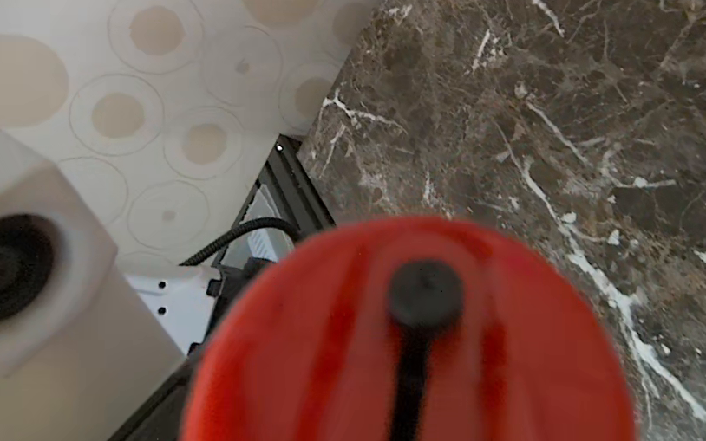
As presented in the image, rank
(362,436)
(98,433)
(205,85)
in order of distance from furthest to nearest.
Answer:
1. (205,85)
2. (98,433)
3. (362,436)

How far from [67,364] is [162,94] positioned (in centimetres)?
63.9

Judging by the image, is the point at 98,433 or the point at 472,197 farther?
the point at 472,197

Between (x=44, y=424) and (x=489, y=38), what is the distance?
0.471 metres

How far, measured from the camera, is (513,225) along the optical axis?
1.510 ft

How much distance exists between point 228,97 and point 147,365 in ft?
2.096

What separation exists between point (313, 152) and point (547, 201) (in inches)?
14.55

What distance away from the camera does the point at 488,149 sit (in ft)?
1.637

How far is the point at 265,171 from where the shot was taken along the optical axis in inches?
32.45

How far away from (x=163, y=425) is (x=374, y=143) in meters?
0.510

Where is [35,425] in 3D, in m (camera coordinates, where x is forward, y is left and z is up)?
(0.142, 0.067, -0.039)

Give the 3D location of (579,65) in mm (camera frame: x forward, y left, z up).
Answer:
(434, -180, 115)

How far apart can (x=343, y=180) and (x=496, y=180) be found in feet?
0.762

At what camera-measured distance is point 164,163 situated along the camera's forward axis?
2.575 ft

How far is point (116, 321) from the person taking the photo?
5.89 inches

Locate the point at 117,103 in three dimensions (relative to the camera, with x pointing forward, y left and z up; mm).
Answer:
(720, 281, 137)

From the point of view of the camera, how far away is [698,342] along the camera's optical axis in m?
0.336

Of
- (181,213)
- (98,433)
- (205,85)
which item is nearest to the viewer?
(98,433)

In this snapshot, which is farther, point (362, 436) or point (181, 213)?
point (181, 213)

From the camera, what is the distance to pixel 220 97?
760mm

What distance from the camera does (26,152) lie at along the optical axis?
4.40 inches

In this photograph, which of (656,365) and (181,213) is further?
(181,213)

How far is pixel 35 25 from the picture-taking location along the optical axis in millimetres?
639
